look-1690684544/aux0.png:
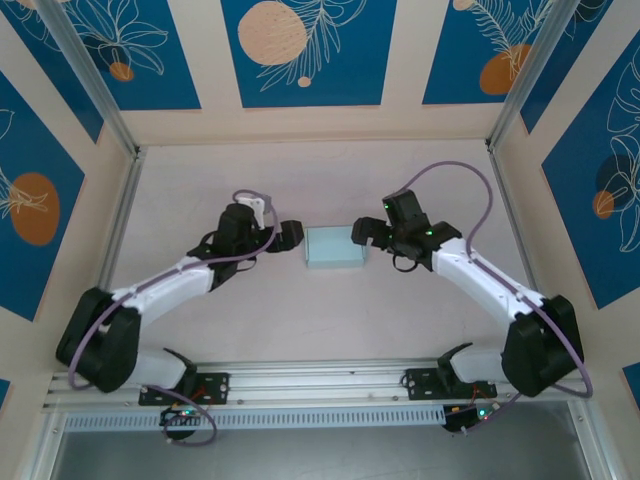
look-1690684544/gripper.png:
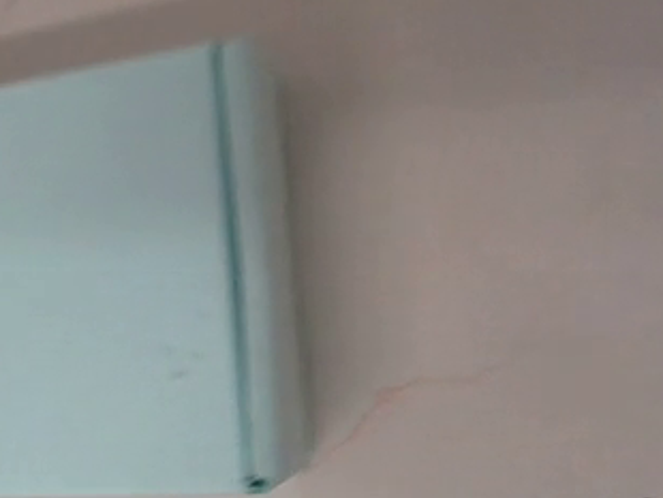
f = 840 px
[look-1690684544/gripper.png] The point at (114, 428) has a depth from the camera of 189 mm.
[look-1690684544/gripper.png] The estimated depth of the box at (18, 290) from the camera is 197 mm.
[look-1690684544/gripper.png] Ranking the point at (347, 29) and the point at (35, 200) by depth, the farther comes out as the point at (347, 29).
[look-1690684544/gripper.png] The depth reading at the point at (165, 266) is 189 mm.
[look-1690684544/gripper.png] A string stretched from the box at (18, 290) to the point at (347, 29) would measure 110 mm.
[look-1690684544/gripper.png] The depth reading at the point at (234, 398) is 184 mm.
